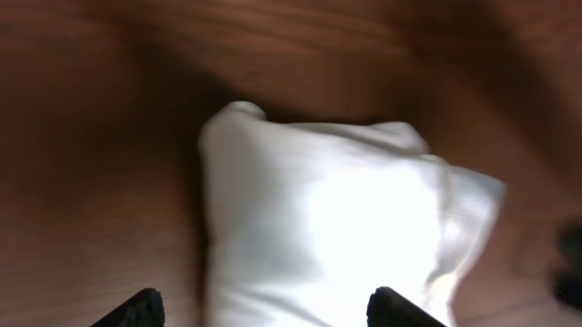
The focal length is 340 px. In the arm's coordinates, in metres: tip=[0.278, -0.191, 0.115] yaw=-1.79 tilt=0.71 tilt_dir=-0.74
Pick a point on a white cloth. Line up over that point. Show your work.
White cloth: pixel (345, 215)
Where the gripper would land: (186, 266)
Error right in the image ≈ 0.067 m
Error up in the image ≈ 0.029 m
Image right, in the arm's axes = (cos(yaw), sin(yaw)) = (cos(-1.79), sin(-1.79)) = (-0.217, -0.976)
Image up, in the arm's axes = (-sin(yaw), cos(yaw)) = (0.976, -0.217)
Move = error right × image right + error up × image up = 0.067 × (-0.217, -0.976) + 0.029 × (0.976, -0.217) = (0.014, -0.072) m
New position = tip + move = (0.278, -0.191) + (0.014, -0.072) = (0.292, -0.263) m
Length of the move = √(0.014² + (-0.072)²) = 0.073 m
Lined up before the move (within 0.02 m)? 0.073 ≥ 0.02, so no
